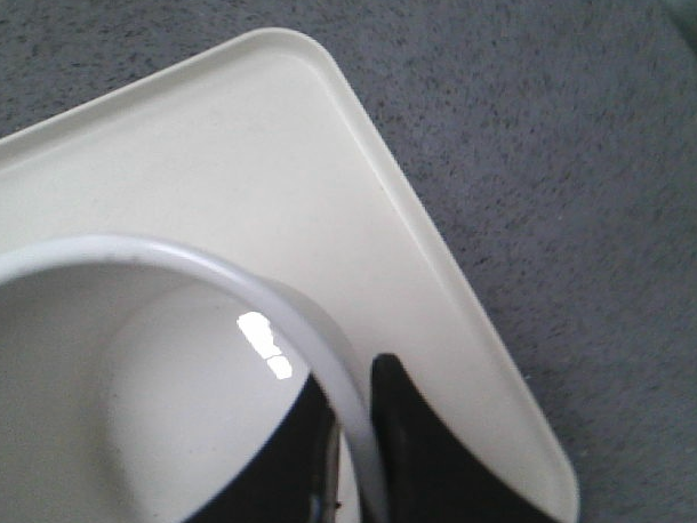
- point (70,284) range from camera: 11.7 centimetres
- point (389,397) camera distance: 9.5 centimetres
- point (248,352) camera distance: 17.5 centimetres
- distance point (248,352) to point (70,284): 6.8 centimetres
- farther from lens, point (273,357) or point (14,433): point (273,357)
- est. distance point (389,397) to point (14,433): 9.6 centimetres
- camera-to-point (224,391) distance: 17.3 centimetres
